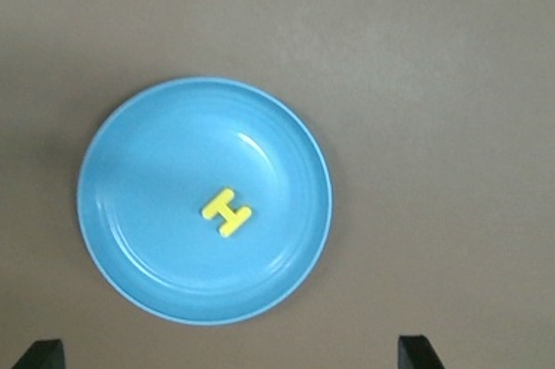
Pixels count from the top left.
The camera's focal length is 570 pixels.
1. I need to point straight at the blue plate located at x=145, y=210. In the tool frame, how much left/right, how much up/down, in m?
0.087 m left and 0.031 m down
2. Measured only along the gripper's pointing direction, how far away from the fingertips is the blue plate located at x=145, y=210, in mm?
288 mm
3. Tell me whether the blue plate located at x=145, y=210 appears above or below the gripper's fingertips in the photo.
above
